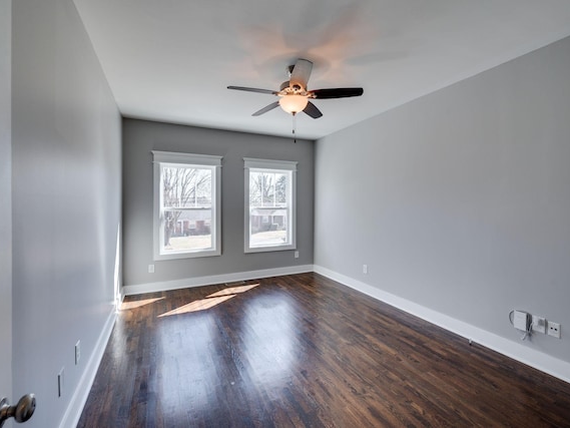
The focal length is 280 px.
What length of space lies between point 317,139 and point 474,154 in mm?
2981

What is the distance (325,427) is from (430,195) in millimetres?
2630

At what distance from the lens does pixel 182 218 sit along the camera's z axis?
4.44 meters

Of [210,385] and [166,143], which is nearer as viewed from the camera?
[210,385]

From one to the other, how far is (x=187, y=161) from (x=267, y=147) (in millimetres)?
1470

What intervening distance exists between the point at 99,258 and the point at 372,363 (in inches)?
102

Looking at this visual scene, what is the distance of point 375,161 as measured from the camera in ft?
13.3

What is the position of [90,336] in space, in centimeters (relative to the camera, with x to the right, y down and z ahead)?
(-154, 96, 212)

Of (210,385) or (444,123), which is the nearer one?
(210,385)

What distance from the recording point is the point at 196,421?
1.73 metres

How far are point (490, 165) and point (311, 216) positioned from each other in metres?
3.19

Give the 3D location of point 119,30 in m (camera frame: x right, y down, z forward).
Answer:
(-1.26, -1.39, 2.05)

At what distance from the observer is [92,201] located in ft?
7.18

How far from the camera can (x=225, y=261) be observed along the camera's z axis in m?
4.71

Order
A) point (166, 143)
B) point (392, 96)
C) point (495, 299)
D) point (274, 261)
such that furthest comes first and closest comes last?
point (274, 261), point (166, 143), point (392, 96), point (495, 299)

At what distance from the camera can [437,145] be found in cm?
320

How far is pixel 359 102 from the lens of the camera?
3.52 m

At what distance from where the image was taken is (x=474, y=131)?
285cm

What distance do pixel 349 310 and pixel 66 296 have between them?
3.00 meters

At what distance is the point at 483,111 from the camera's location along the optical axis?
2768 millimetres

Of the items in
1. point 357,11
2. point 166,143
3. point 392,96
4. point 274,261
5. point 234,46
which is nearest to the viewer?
point 357,11

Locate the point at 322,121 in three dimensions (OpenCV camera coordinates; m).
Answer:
(0.57, -1.42, 4.27)

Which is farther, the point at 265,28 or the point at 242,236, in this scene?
the point at 242,236
